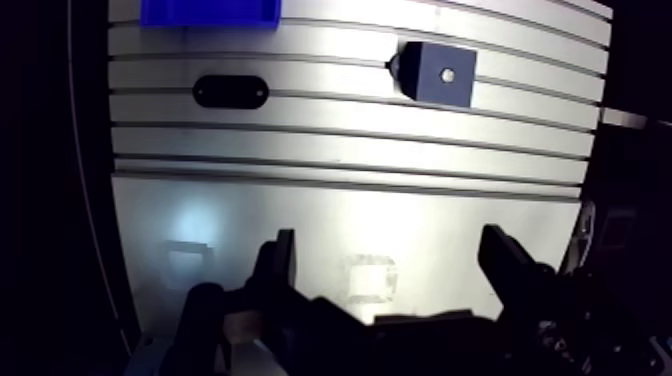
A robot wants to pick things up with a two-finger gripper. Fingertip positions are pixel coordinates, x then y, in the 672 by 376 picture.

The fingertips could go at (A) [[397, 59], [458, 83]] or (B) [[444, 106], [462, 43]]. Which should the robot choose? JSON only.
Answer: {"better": "B", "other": "finger_hits_object"}

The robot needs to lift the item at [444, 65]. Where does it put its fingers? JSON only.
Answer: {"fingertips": [[427, 106], [436, 38]]}

